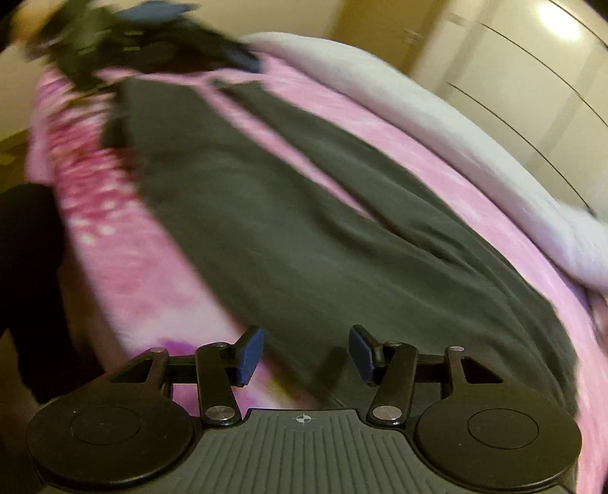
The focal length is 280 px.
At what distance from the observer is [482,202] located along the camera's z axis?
61.2 centimetres

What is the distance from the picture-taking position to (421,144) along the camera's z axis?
700 mm

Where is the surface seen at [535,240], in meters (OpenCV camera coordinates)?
(0.643, -0.062, 0.595)

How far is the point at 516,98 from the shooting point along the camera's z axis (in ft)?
4.060

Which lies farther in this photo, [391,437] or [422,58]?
[422,58]

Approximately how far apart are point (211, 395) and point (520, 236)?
795 mm

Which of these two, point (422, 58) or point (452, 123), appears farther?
point (422, 58)

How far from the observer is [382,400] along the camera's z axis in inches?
2.46

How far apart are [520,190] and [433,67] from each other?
1.529 metres

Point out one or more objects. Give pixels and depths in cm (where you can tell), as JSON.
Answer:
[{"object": "white ribbed quilt", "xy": [475, 141], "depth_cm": 66.0}, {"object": "dark grey cotton trousers", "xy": [304, 236]}, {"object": "pink rose-patterned blanket", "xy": [125, 247]}]

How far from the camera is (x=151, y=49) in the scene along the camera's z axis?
0.417 meters

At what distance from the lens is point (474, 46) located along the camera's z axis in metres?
1.233

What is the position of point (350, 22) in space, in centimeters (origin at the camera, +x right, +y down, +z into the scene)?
(37.1, -194.4, 166.1)

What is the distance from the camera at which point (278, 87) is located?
2.142ft

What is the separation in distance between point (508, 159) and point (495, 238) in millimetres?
469

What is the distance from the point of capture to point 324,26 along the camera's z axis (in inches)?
70.46

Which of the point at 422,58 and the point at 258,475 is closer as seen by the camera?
the point at 258,475

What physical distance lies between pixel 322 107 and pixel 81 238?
0.613 m
